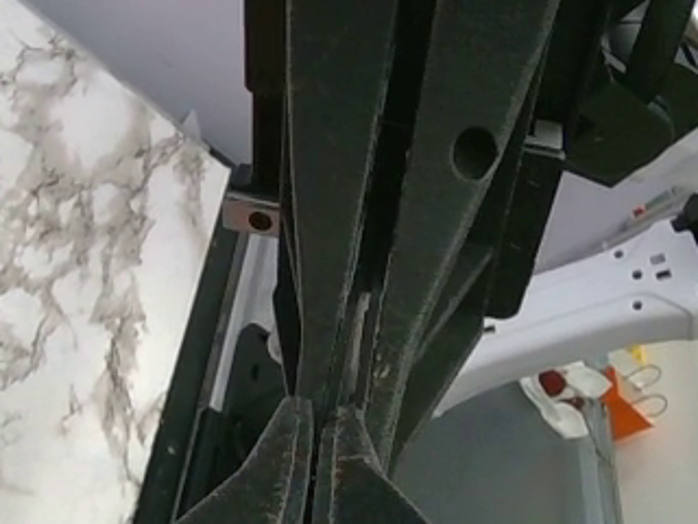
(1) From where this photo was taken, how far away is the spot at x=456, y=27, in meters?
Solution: 0.150
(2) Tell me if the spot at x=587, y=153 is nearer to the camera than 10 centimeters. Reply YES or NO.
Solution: NO
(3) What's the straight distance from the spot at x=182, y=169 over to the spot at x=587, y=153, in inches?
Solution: 19.2
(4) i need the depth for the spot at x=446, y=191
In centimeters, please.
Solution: 15.5
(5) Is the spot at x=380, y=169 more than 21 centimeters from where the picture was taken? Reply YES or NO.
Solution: NO
